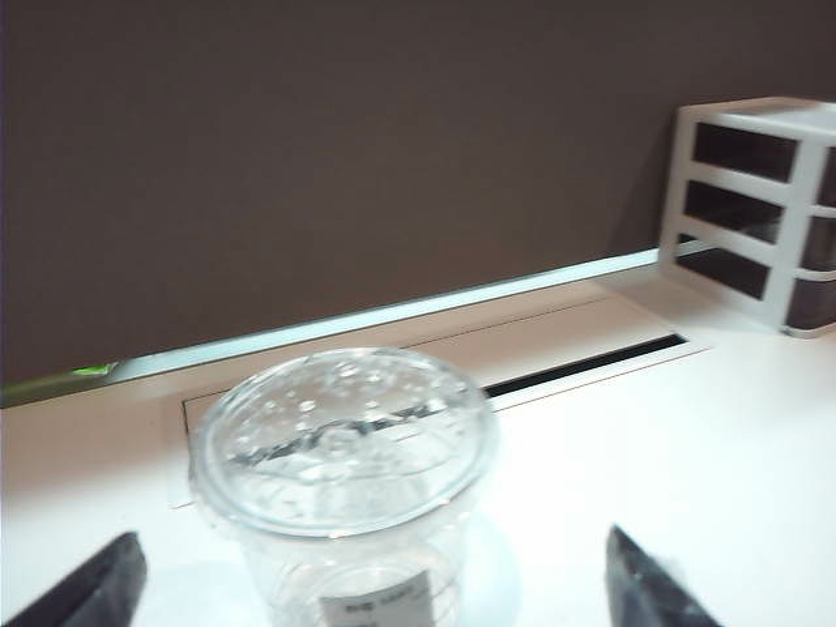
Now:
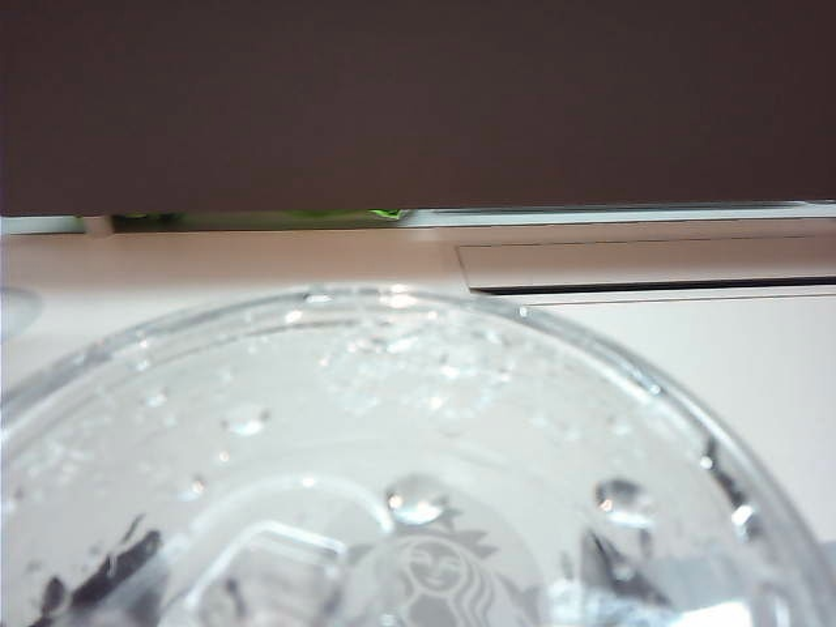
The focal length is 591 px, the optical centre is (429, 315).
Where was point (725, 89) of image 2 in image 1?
[460, 172]
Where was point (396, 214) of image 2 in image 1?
[103, 369]
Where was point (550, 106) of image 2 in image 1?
[270, 216]
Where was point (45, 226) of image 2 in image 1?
out of view
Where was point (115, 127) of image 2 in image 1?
out of view
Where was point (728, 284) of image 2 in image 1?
[503, 387]
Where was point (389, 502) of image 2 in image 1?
out of view
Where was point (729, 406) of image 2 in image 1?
[519, 591]
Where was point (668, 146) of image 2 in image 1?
[416, 238]
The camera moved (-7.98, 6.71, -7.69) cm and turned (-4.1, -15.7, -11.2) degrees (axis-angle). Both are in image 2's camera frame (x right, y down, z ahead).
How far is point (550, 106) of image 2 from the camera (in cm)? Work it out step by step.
Same point in image 1: (270, 216)
Lens distortion: small
With the camera's turn undone = (270, 216) rotated by (4.1, 15.7, 11.2) degrees = (459, 163)
Parallax in x = 459 - 550 = -91 px
Pixels from centre = 459 - 429 = 30 px
Depth = (focal length * move right - pixels from centre * move ahead) / parallax = (591 * (-7.98) - 30 * (-7.69)) / (-91) = (-4716.18 - (-230.7)) / (-91) = -4485.48 / (-91) = 49.3 cm
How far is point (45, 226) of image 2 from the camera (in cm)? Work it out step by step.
Same point in image 1: out of view, so can't triangulate
Estimated depth: about 53.5 cm
